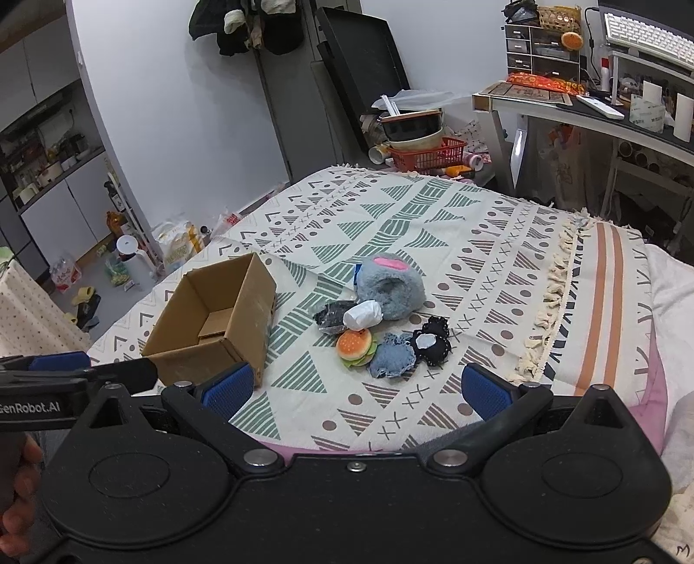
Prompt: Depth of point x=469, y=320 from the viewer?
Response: Its depth is about 16.6 in.

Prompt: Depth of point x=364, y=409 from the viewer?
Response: Its depth is about 14.0 in.

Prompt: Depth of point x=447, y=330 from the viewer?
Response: Its depth is about 15.5 in.

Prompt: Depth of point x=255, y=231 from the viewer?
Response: Its depth is about 29.0 in.

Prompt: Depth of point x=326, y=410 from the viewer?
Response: Its depth is about 14.2 in.

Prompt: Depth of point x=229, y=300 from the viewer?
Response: Its depth is about 21.4 in.

